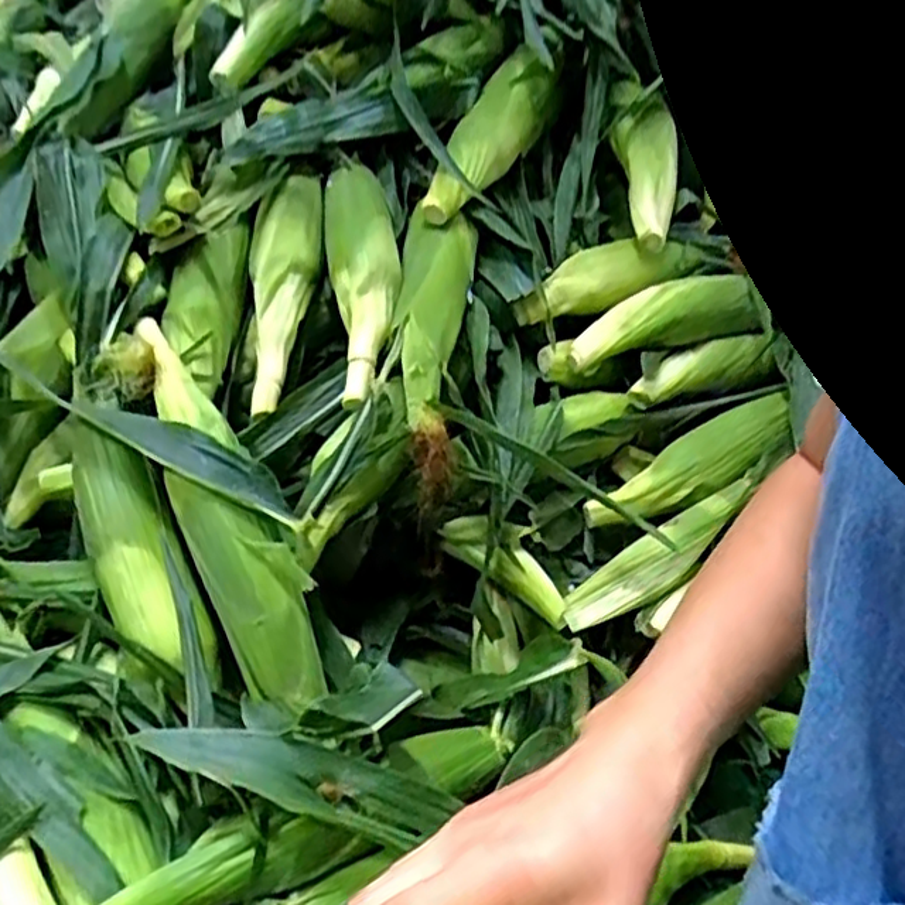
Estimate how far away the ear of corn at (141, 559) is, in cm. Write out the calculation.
Edge pixels: (78, 423), (181, 673)
Physical size ≈ 18.5 cm
Size in pixels = sqrt((181 - 78)^2 + (673 - 423)^2) = 270 px
Focal length ≈ 830 px
Depth = focal length * physical size / size in pixels = 830 * 18.5 / 270 = 56.9 cm
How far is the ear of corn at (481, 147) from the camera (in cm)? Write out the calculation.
Edge pixels: (542, 62), (429, 223)
Physical size ≈ 17.4 cm
Size in pixels = sqrt((542 - 429)^2 + (223 - 62)^2) = 197 px
Depth = focal length * physical size / size in pixels = 830 * 17.4 / 197 = 73.3 cm
